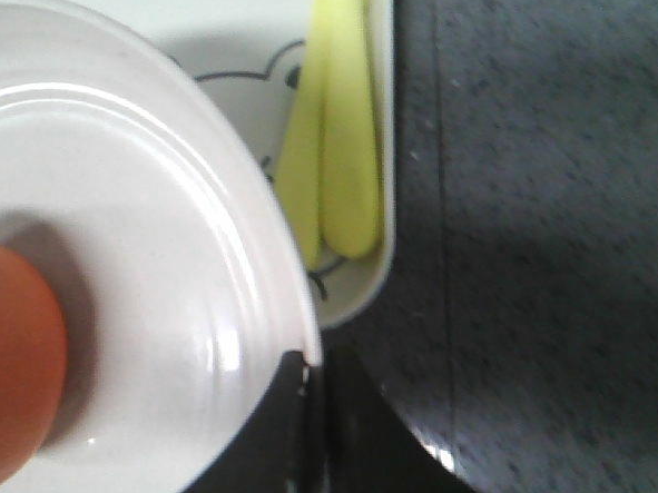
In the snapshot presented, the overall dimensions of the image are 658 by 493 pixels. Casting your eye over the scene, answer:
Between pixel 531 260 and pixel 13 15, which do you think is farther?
pixel 531 260

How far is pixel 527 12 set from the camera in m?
0.21

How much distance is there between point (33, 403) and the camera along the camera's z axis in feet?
0.44

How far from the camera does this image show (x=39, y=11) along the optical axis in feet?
0.41

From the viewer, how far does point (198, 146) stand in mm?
129

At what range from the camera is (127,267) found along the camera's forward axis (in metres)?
0.14

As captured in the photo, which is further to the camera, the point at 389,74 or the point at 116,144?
the point at 389,74

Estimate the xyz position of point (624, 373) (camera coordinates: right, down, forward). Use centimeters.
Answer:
(9.8, 4.2, 18.8)

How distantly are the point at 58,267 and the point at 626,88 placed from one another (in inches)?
7.68

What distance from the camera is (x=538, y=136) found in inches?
7.95

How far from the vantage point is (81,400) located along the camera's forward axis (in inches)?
5.85

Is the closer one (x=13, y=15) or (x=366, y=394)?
(x=366, y=394)

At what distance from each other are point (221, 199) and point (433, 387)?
0.371 ft

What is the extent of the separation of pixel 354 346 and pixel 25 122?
0.431 feet

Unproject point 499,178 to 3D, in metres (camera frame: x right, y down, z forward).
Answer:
(0.062, -0.025, 0.203)

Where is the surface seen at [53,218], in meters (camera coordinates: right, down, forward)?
(-0.074, -0.008, 0.147)

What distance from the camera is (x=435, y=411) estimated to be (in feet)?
0.66

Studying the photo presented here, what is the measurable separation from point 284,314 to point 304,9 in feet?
0.49

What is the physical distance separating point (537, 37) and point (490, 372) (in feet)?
0.41

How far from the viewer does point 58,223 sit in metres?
0.15

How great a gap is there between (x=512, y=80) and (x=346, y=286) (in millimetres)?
98

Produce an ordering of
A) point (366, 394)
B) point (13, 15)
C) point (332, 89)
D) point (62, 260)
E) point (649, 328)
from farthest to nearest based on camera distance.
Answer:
point (332, 89) > point (649, 328) > point (62, 260) > point (13, 15) > point (366, 394)

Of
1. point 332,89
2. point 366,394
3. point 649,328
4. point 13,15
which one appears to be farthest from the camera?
point 332,89
